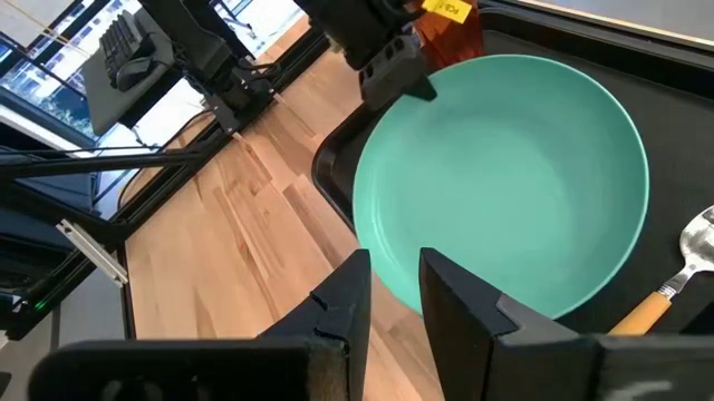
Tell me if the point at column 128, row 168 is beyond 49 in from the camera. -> no
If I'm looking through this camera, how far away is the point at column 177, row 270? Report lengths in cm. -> 59.3 cm
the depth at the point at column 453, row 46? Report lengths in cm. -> 44.9 cm
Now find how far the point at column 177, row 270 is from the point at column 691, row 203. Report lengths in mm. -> 662 mm
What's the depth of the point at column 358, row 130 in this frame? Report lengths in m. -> 0.545 m
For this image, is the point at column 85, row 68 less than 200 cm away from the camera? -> yes
